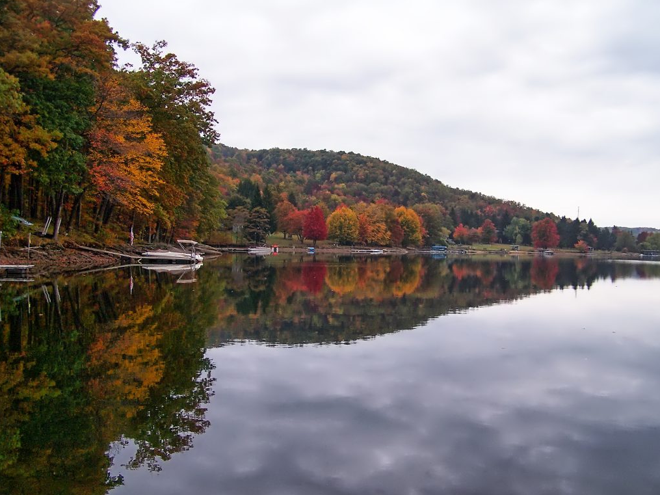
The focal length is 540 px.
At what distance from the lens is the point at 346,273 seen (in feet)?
141

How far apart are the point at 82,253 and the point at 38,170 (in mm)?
8714

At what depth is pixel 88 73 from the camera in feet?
106

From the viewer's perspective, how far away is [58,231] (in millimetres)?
36815

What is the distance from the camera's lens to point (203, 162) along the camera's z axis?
49.3m

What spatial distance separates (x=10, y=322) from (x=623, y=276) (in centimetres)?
5395

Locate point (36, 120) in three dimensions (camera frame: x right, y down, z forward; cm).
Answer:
(-1602, -691, 2945)

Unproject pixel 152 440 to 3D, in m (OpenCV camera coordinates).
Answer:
(-2.52, 2.74, 7.68)

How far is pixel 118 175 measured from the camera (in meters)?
36.7

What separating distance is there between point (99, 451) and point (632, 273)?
208ft

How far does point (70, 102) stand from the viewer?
104ft

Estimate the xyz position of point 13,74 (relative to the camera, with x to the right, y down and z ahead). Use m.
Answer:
(-16.55, -9.06, 28.31)

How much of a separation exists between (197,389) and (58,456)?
321 cm

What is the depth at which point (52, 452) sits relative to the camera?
706 centimetres

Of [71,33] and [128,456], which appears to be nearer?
[128,456]

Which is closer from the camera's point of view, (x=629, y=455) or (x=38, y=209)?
(x=629, y=455)

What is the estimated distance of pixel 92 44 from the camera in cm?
3127

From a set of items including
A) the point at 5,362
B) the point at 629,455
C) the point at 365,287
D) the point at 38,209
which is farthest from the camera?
the point at 38,209

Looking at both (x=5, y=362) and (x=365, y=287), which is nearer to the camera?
(x=5, y=362)

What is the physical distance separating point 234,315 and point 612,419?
1261 cm

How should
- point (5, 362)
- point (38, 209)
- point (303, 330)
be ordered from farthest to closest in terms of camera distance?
point (38, 209) → point (303, 330) → point (5, 362)

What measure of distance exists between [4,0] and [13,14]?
27.8 inches

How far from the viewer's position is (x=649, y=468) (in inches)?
287
